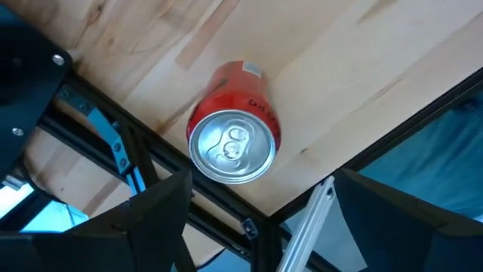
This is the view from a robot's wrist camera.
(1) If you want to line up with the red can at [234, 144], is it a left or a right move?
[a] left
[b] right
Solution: a
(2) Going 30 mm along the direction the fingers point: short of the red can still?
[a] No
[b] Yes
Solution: b
